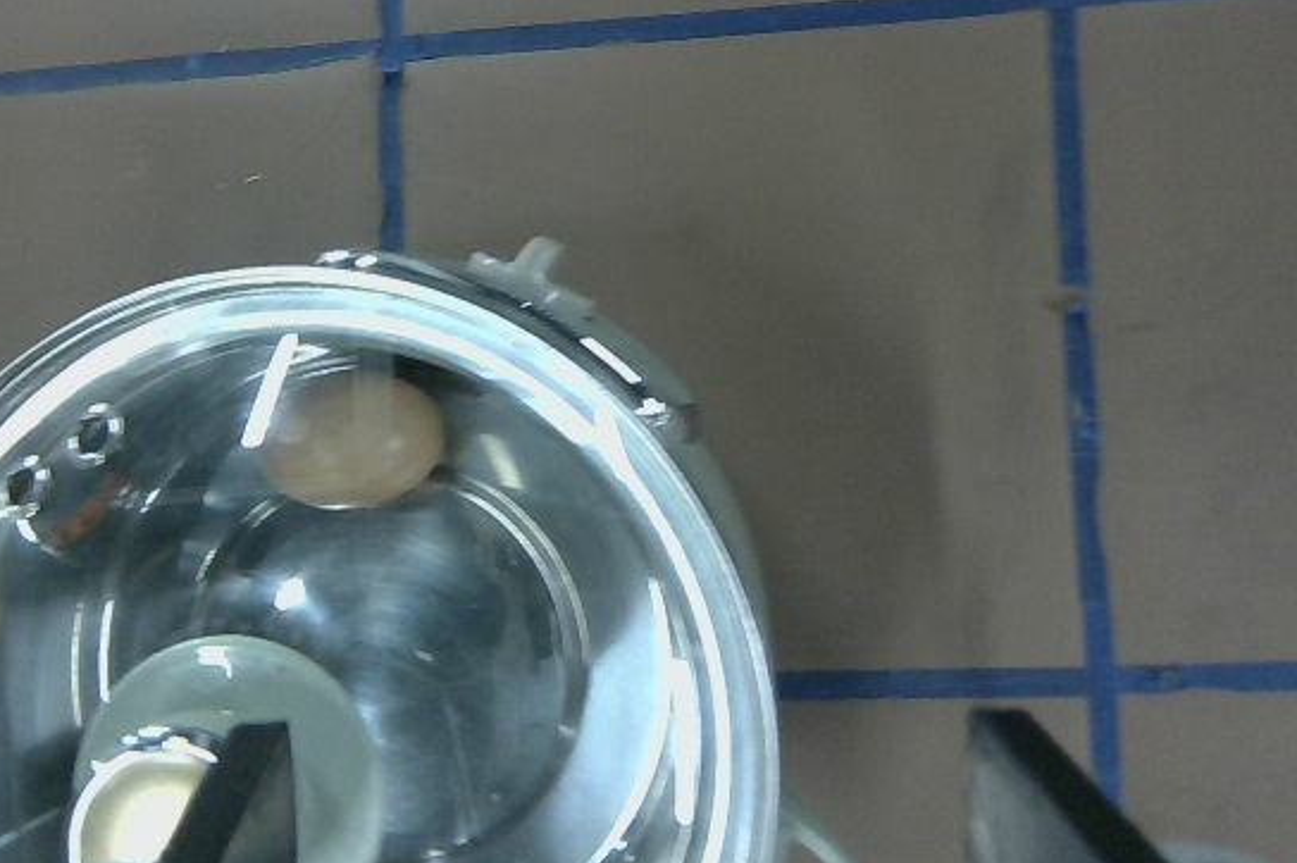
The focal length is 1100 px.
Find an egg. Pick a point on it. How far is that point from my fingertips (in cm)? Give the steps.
Where the fingertips would meet: pixel (622, 745), depth ~ 16.0 cm
Egg: pixel (356, 435), depth ~ 34.1 cm
Ahead = object depth - fingertip depth = 34.1 - 16.0 = 18.1 cm
Right of the fingertips ~ -7.0 cm
Down from the fingertips ~ -2.8 cm
Total distance = sqrt(ahead**2 + right**2 + down**2) = sqrt(18.1**2 + (-7.0)**2 + (-2.8)**2) = 19.6 cm
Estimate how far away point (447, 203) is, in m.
0.411
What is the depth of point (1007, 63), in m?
0.388
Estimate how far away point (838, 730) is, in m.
0.382
